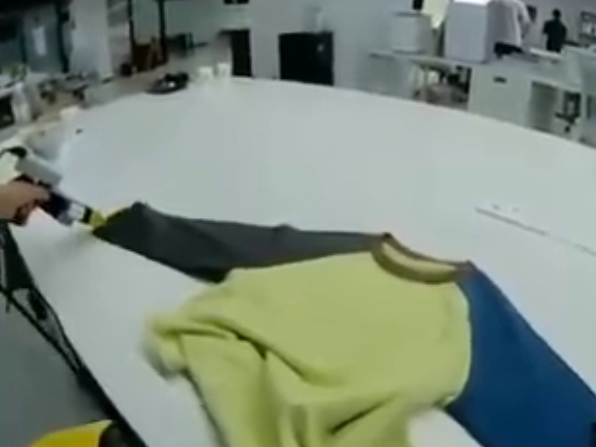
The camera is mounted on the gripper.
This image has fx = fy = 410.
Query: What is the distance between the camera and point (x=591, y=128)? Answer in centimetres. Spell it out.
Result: one hundred fifty-three centimetres
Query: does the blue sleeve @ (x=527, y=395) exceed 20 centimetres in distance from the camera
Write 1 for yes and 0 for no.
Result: 1
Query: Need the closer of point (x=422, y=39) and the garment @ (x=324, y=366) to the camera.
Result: the garment @ (x=324, y=366)
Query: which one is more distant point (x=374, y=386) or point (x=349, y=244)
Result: point (x=349, y=244)
